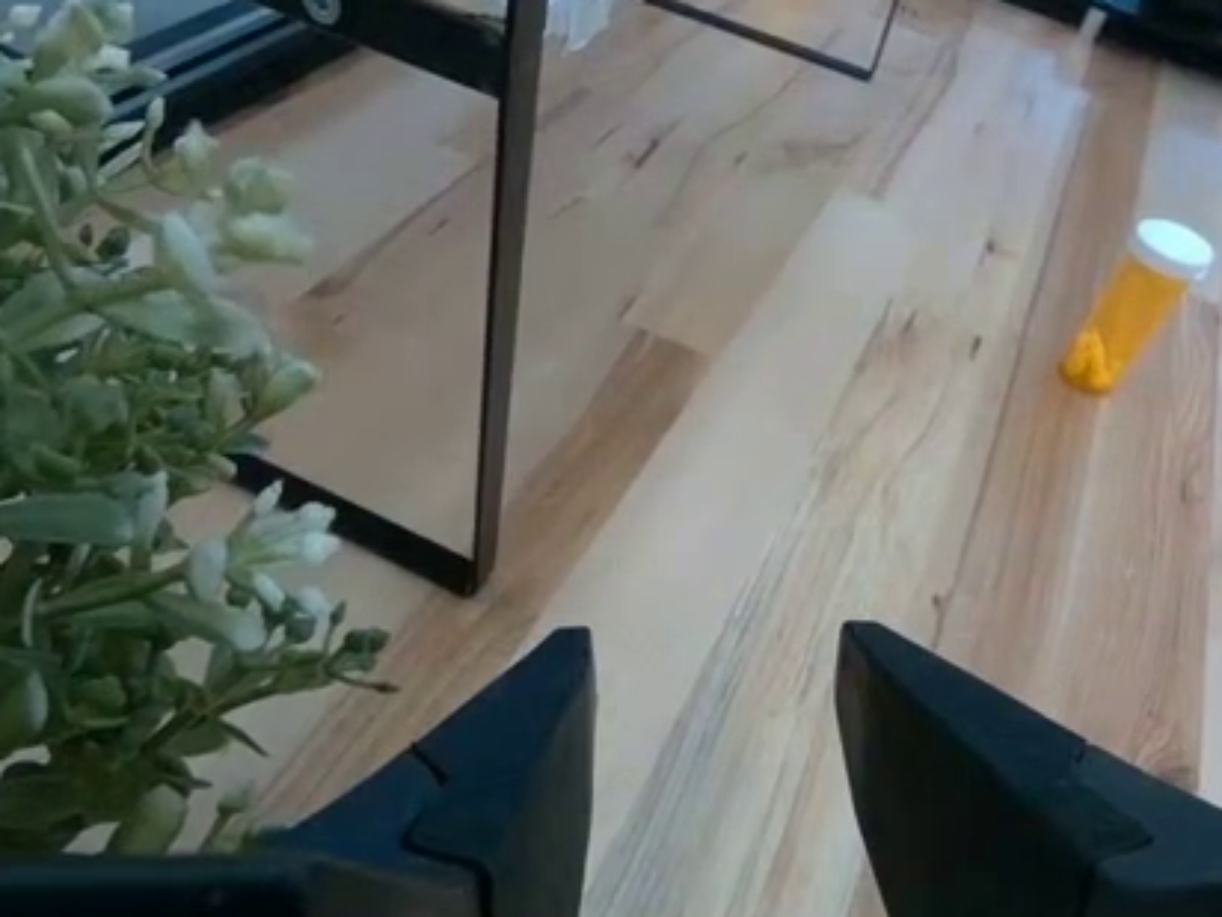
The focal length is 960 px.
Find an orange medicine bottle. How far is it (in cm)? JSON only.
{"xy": [1167, 265], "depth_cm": 32.0}
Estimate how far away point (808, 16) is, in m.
0.565
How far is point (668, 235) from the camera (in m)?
0.386
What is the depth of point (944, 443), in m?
0.331
